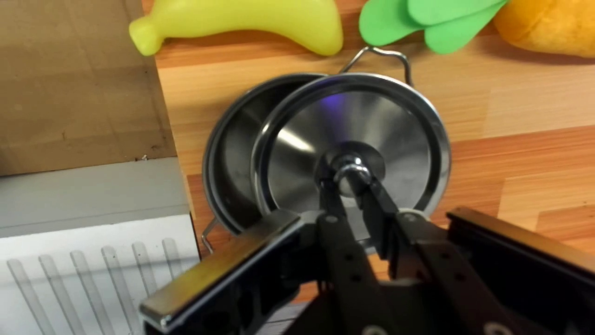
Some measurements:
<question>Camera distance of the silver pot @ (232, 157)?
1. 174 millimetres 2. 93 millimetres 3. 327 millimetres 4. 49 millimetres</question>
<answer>1. 174 millimetres</answer>
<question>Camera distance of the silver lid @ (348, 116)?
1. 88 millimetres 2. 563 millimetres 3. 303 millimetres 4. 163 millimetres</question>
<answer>4. 163 millimetres</answer>
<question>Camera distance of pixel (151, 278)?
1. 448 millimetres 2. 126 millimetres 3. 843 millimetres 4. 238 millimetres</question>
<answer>4. 238 millimetres</answer>
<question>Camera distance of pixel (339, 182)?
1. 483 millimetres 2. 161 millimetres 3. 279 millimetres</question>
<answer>2. 161 millimetres</answer>
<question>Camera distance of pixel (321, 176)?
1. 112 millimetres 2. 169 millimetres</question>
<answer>2. 169 millimetres</answer>
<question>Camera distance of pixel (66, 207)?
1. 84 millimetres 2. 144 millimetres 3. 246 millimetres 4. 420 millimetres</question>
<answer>3. 246 millimetres</answer>
